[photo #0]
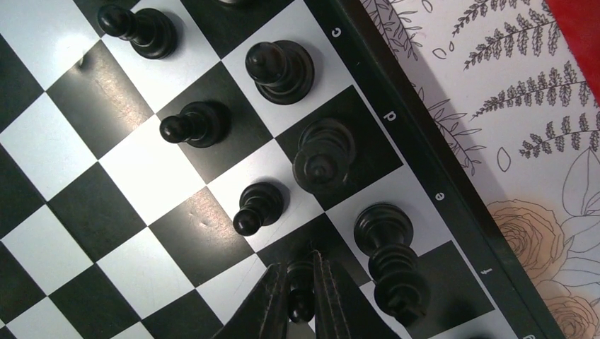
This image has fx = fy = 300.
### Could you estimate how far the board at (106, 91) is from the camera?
11.0 centimetres.

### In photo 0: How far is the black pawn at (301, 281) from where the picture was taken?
9.7 centimetres.

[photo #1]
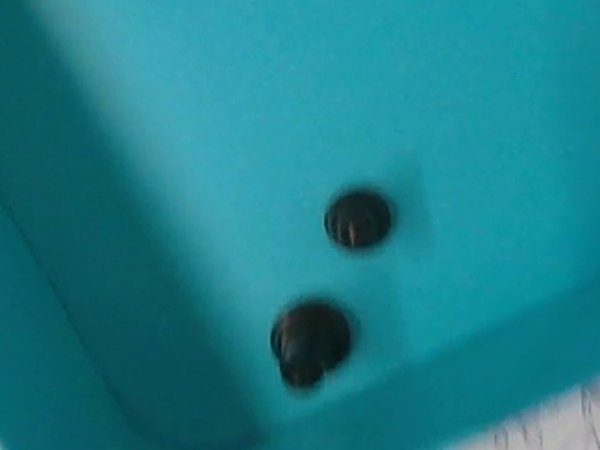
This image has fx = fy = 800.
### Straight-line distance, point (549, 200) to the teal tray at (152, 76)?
9.8 centimetres.

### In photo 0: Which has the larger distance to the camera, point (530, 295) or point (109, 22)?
Point (530, 295).

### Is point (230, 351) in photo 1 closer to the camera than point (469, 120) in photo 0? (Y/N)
N.

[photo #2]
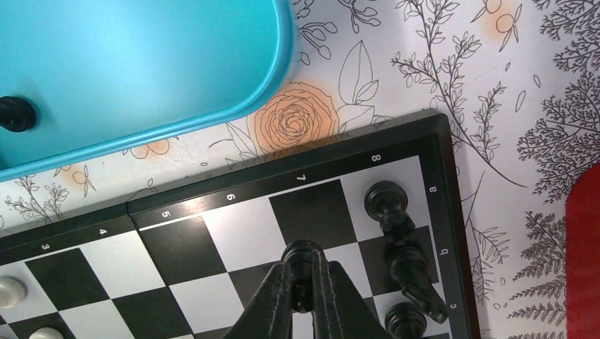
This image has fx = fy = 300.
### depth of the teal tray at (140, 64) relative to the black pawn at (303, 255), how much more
2.8 centimetres.

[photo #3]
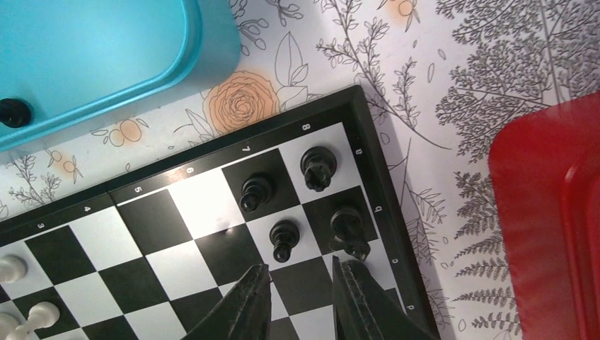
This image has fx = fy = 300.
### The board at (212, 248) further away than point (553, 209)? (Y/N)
Y.

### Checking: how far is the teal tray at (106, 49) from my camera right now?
15.5 centimetres.

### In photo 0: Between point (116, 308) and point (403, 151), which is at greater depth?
Point (116, 308).

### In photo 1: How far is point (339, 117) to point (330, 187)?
1.7 centimetres.

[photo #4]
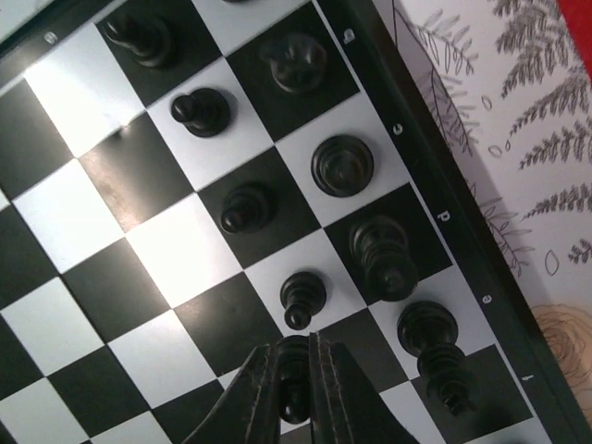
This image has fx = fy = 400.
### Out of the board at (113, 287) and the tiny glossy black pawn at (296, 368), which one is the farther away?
The board.

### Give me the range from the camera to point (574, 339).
14.7 centimetres.

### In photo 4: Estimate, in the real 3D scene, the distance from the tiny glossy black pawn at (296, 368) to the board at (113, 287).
8.8 centimetres.

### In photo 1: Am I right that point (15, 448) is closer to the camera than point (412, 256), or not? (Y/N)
Y.

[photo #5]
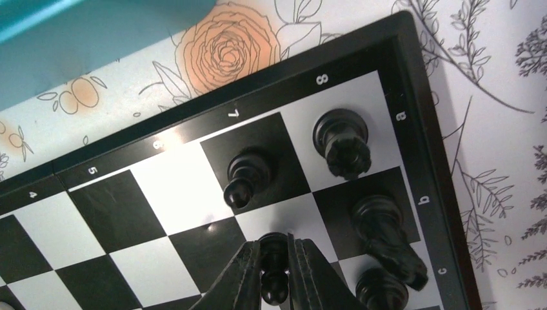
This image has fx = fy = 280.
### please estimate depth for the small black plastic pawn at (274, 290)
8.4 centimetres.

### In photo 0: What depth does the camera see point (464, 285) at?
10.8 centimetres.

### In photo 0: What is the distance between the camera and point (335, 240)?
11.1 centimetres.

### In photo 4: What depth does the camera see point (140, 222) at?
14.0 centimetres.

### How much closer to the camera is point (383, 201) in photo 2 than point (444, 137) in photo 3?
4.0 centimetres.

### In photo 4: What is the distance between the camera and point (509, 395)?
13.7 centimetres.

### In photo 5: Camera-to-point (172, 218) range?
11.2 centimetres.

